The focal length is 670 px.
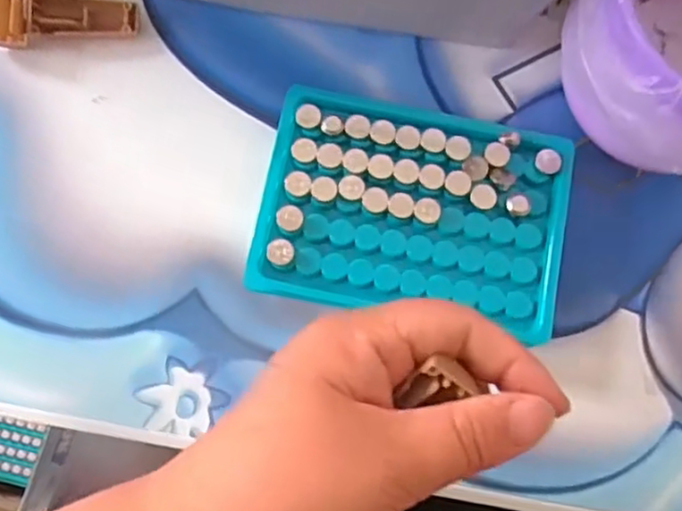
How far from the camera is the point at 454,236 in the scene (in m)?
0.30

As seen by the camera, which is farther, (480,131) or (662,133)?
(480,131)

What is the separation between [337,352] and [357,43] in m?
0.20

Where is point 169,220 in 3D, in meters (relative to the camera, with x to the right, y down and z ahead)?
(-0.080, -0.016, 0.310)

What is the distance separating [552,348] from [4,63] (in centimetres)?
29.3

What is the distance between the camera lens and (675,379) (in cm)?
30.4

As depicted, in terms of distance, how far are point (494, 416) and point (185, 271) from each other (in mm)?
162

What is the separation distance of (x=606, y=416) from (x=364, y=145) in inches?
6.40

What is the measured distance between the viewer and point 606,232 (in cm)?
31.5

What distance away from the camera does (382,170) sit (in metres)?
0.30

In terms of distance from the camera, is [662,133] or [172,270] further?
[172,270]

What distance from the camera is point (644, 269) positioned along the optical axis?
1.031 ft

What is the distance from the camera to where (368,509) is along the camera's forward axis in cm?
18.5

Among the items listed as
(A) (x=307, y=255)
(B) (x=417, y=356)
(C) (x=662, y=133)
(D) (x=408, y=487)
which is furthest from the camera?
(A) (x=307, y=255)

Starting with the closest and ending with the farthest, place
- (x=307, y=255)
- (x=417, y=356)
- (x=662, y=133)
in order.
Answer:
(x=417, y=356), (x=662, y=133), (x=307, y=255)

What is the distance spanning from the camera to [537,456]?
0.30 meters

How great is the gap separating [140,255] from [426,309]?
0.498ft

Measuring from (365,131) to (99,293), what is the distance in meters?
0.14

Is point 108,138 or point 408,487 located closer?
point 408,487

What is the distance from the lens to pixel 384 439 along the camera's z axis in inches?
7.43

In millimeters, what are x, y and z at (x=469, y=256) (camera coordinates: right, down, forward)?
(57, 1, 297)

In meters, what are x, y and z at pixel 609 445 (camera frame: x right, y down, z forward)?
(0.118, 0.084, 0.299)

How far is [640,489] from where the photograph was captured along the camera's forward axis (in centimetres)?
29.4
